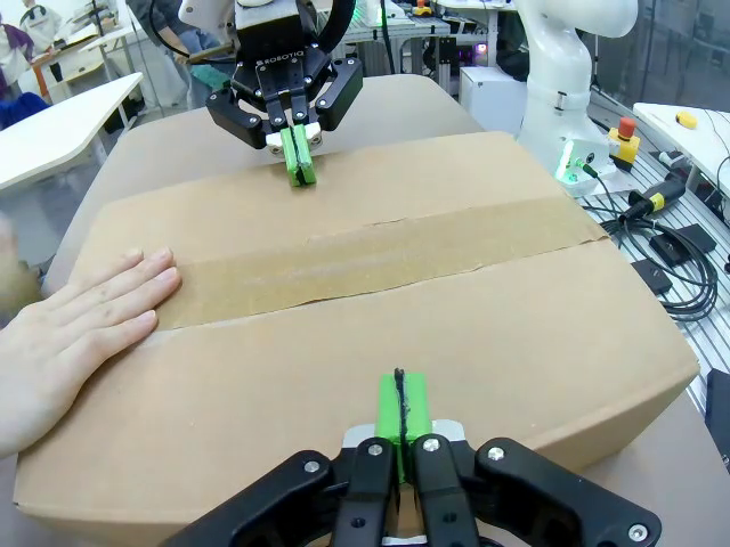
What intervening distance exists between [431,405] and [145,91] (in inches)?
157.57

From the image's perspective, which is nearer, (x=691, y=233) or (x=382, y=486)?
(x=382, y=486)

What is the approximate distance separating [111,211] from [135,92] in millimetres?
3904

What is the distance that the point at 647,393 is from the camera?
145mm

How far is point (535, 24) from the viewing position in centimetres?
53.8

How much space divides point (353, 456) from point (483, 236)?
16.3cm

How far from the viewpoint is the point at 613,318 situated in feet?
0.56

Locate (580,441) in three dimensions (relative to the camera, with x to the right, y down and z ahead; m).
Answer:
(0.094, 0.071, 0.152)

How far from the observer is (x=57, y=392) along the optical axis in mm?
157

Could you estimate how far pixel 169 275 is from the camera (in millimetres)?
215

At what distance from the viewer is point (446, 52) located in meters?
1.92

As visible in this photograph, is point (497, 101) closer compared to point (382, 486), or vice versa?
point (382, 486)

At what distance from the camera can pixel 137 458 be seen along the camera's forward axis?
0.453ft

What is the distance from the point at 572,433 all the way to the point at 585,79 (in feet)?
2.08

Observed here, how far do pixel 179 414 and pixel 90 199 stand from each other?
0.50 m

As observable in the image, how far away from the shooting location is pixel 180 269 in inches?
9.03

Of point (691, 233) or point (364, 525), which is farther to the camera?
point (691, 233)

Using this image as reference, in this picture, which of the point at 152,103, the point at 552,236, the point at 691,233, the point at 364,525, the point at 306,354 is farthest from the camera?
the point at 152,103

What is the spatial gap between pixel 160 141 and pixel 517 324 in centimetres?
64.6

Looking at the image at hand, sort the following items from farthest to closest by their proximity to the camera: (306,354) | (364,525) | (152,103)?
(152,103) → (306,354) → (364,525)

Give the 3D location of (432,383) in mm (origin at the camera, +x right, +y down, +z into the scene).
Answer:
(28, 43, 161)

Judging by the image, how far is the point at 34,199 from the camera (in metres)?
2.30

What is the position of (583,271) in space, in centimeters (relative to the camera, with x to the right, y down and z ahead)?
(11.5, -0.3, 19.5)
